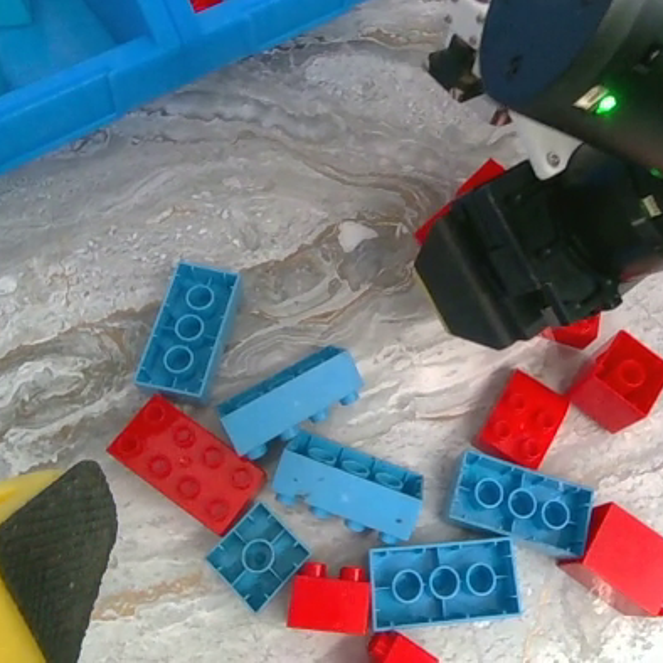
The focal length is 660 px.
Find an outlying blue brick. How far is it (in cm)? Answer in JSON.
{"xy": [515, 502], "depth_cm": 30.9}
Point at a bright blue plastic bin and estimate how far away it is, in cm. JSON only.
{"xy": [93, 61], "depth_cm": 32.9}
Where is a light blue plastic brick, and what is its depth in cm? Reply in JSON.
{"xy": [448, 583], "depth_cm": 28.6}
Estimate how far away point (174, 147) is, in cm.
38.1
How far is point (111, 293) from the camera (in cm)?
33.7
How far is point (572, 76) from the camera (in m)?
0.14
